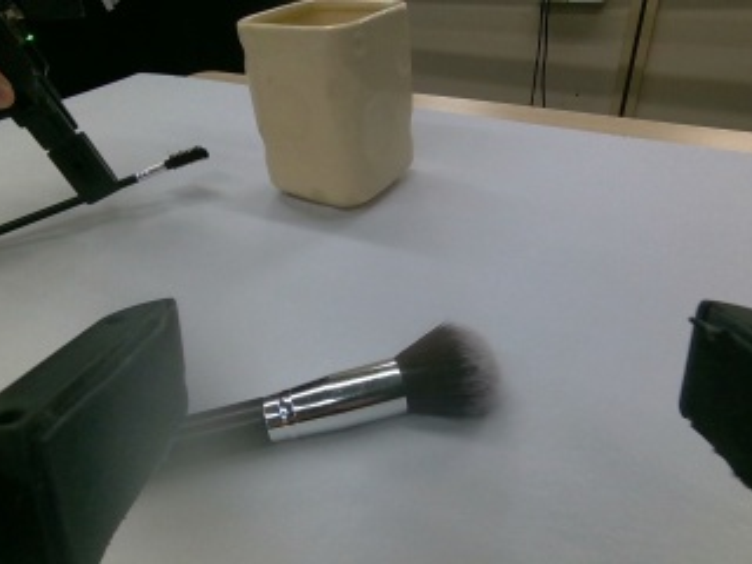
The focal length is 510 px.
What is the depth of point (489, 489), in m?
0.168
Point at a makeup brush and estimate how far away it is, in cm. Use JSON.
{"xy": [435, 381], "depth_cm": 18.7}
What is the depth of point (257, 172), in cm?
38.2
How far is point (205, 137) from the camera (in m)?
0.451
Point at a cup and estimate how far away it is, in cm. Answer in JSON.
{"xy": [325, 45], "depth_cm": 26.2}
